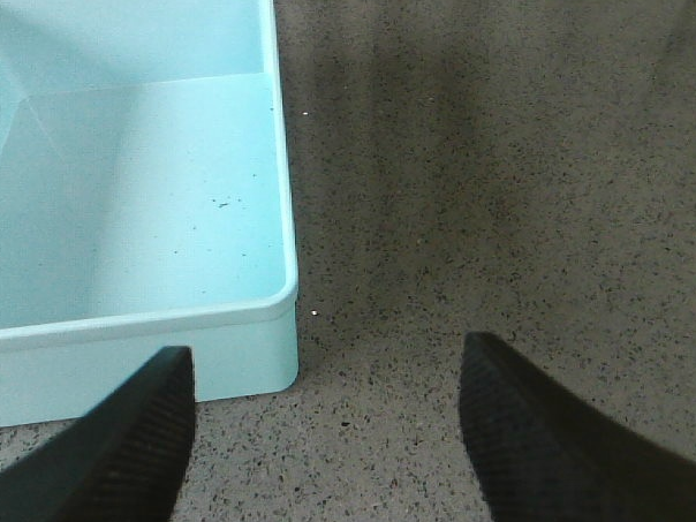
Is it more than 20 centimeters from the camera to the point at 327,423? Yes or no? Yes
Which is further off, the point at 44,429 or the point at 644,57? Answer in a sentence. Out of the point at 44,429 and the point at 644,57, the one further from the camera is the point at 644,57.
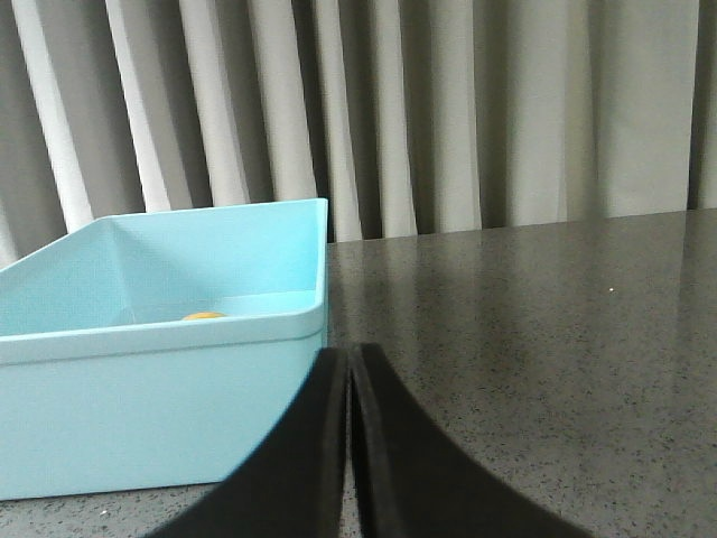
Is it more than 100 centimeters from the camera to the point at 254,178? Yes or no? No
Which is further off, the point at 72,61 or the point at 136,474? Answer in a sentence. Out of the point at 72,61 and the point at 136,474, the one further from the camera is the point at 72,61.
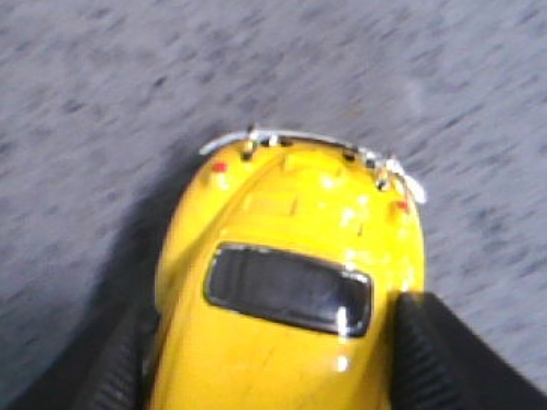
Is it more than 20 centimeters from the camera to the point at 335,174? Yes or no? No
Which is further off, the point at 220,287 or the point at 436,212? Answer in a sentence. Out of the point at 220,287 and the point at 436,212, the one further from the camera is the point at 436,212.
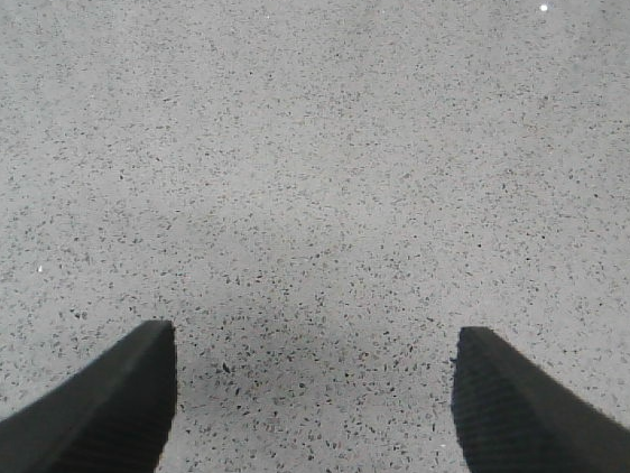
Is it more than 13 centimeters from the camera to the point at 228,336? Yes or no? Yes
Which is further off, the point at 192,434 or the point at 135,187? Answer in a sentence. Out of the point at 192,434 and the point at 135,187, the one further from the camera is the point at 135,187.
